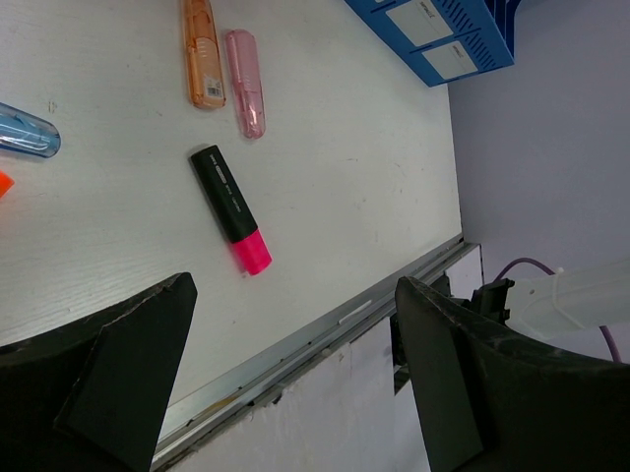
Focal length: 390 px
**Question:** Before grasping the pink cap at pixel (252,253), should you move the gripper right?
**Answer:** No.

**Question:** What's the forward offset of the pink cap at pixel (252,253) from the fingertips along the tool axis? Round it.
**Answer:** 10 cm.

